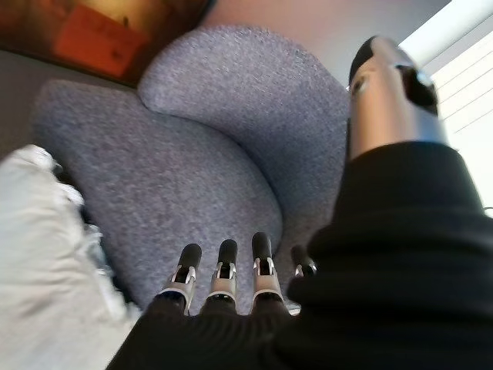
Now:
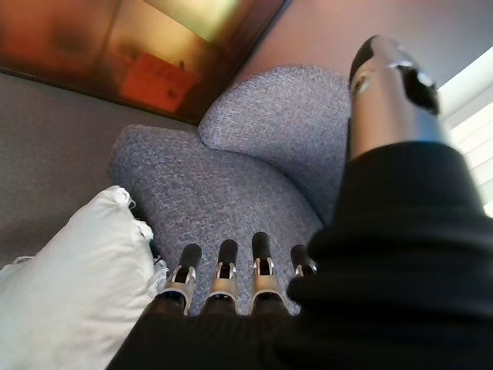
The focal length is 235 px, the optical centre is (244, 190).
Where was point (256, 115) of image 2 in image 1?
[201, 76]
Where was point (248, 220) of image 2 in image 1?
[192, 184]
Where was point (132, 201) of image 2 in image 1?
[56, 164]
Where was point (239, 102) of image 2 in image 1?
[182, 61]
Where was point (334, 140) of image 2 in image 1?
[284, 108]
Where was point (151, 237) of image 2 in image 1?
[80, 202]
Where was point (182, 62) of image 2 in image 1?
[126, 18]
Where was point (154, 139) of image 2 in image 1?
[81, 97]
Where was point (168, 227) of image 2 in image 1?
[97, 189]
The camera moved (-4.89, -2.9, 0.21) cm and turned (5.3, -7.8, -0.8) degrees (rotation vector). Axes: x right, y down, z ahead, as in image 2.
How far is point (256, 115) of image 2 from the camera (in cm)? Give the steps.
Match in image 1: (201, 76)
Lens distortion: small
With the camera's turn undone = (201, 76) rotated by (-5.3, 7.8, 0.8) degrees = (236, 103)
Shift in x = 236 - 256 = -20 px
Pixels from centre = 236 - 244 = -8 px
Depth = (focal length * move right - pixels from centre * move ahead) / shift = (235 * (-4.89) - (-8) * 0.21) / (-20) = (-1149.15 - (-1.68)) / (-20) = -1147.47 / (-20) = 57.4 cm
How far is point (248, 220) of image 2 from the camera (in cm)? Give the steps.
Match in image 1: (192, 184)
Lens distortion: small
With the camera's turn undone = (192, 184) rotated by (-5.3, 7.8, 0.8) degrees = (225, 205)
Shift in x = 225 - 248 = -23 px
Pixels from centre = 225 - 244 = -19 px
Depth = (focal length * move right - pixels from centre * move ahead) / shift = (235 * (-4.89) - (-19) * 0.21) / (-23) = (-1149.15 - (-3.99)) / (-23) = -1145.16 / (-23) = 49.8 cm
